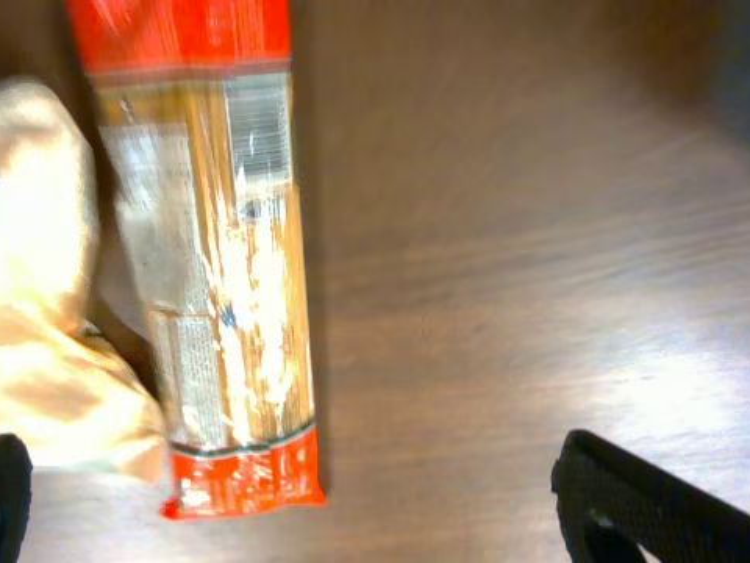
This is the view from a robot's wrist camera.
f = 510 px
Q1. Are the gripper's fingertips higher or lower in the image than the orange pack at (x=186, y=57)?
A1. lower

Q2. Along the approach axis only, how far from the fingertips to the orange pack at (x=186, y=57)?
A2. about 13.9 cm

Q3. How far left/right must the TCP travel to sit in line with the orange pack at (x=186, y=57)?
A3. left by 4.7 cm

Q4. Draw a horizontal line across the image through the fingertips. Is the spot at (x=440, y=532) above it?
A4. no

